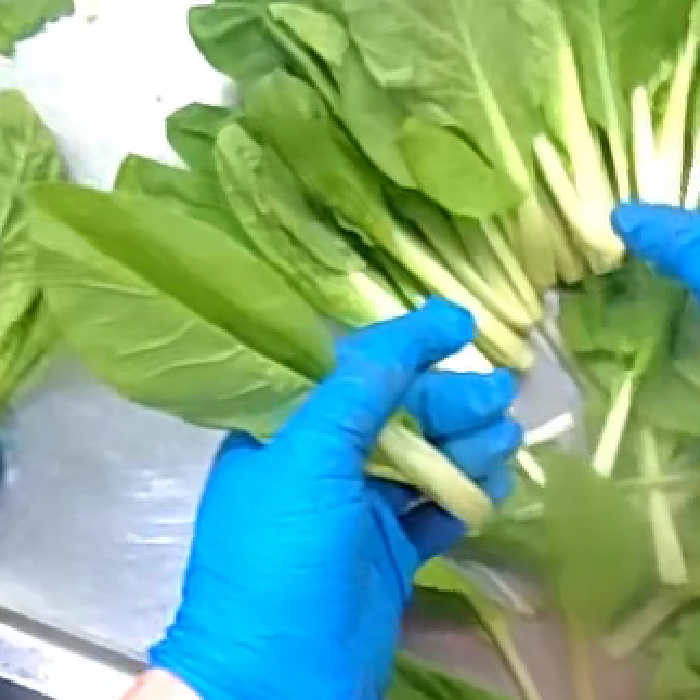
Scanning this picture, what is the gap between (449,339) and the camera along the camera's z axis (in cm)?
39.6

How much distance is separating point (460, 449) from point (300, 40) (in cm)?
19.4

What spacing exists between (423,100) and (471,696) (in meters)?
0.24

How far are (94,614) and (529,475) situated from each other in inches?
7.73

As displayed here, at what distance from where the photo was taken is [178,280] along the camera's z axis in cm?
35.7

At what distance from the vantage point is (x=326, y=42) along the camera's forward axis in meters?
0.50

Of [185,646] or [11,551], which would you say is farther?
[11,551]

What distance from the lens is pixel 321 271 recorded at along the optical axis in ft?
1.66

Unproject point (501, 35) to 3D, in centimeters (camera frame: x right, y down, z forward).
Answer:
(5.7, -11.9, 47.8)

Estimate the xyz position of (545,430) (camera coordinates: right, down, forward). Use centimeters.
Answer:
(8.1, 3.4, 51.1)

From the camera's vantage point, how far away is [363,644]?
34.7 centimetres

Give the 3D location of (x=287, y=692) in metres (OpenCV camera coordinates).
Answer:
(-0.017, 0.093, 0.326)

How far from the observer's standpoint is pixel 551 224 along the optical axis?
499 mm

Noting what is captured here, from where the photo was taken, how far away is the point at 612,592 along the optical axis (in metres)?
0.49

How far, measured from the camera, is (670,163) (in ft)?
1.61

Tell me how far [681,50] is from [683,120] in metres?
0.03

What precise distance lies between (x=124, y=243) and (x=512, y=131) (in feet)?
0.64

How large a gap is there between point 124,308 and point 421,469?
11.4 centimetres

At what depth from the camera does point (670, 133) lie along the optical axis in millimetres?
489
